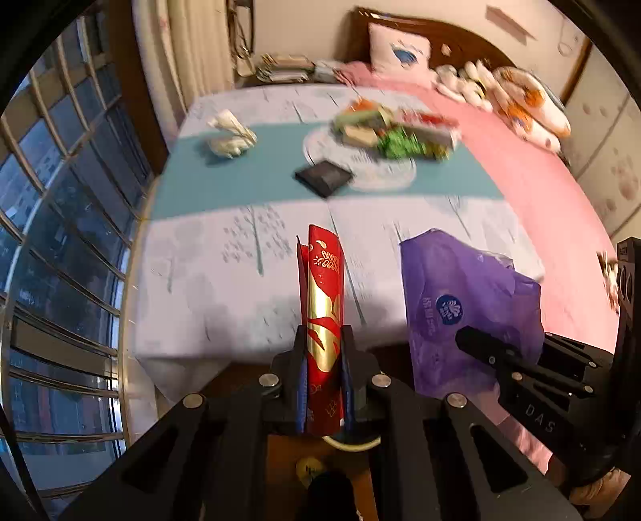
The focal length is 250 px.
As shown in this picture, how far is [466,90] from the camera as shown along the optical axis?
1.004 meters

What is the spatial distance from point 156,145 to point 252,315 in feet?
2.680

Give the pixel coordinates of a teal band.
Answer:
(240, 184)

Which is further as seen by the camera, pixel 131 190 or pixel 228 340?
pixel 131 190

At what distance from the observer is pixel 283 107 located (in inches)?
18.00

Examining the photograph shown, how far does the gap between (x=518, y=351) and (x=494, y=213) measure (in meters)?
0.371

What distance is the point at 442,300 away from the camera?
0.506ft

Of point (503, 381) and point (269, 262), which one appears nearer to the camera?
point (503, 381)

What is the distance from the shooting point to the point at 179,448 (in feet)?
0.143

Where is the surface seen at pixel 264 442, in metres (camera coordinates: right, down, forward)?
(-0.015, 0.047, 0.055)

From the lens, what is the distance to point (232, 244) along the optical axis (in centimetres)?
28.6

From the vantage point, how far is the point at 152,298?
0.244 m

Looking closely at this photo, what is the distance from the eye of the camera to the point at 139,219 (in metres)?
0.672

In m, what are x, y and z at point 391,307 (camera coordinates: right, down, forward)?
(0.080, 0.042, 0.266)

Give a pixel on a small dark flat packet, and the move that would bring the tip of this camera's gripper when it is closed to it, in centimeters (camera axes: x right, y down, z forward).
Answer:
(324,176), offset (0.7, -16.6, 20.1)

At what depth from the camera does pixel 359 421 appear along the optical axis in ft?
0.204

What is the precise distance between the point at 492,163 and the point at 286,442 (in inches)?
50.05

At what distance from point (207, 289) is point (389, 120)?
41.4 cm

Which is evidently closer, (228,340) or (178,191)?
(228,340)
